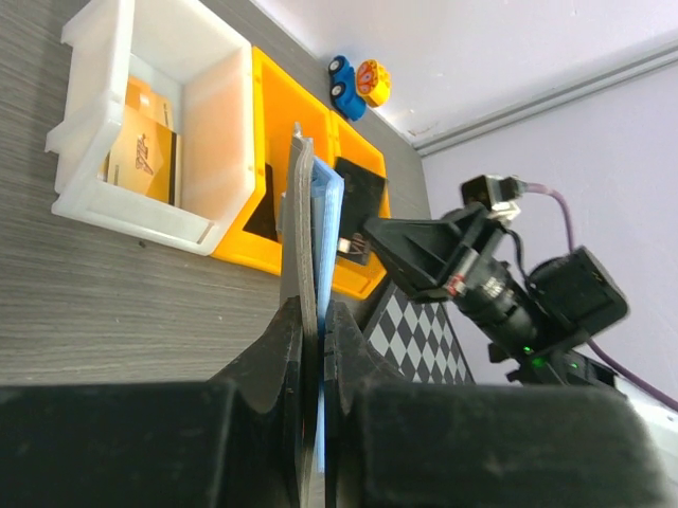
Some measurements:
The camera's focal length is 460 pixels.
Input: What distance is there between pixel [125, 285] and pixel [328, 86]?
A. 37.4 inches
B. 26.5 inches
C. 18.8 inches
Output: C.
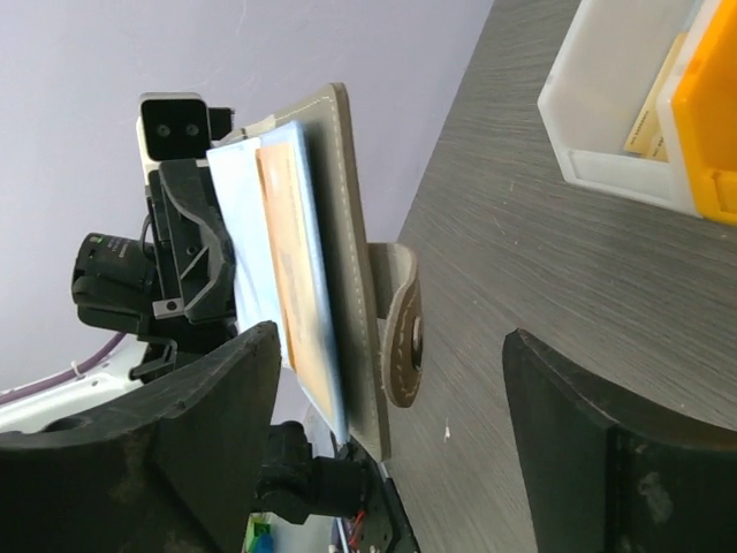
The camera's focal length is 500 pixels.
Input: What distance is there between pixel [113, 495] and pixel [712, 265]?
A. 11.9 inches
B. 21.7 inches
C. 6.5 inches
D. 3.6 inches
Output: A.
